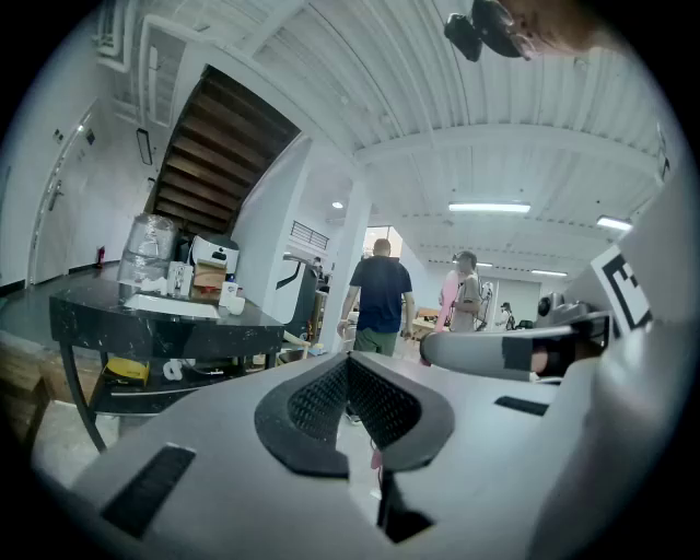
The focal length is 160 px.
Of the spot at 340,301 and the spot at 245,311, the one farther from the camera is the spot at 340,301.
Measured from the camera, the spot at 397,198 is 2.84 meters away.
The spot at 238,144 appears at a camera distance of 1.43 meters.
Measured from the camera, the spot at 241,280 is 1.76 meters away.
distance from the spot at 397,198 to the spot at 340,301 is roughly 2.21 meters
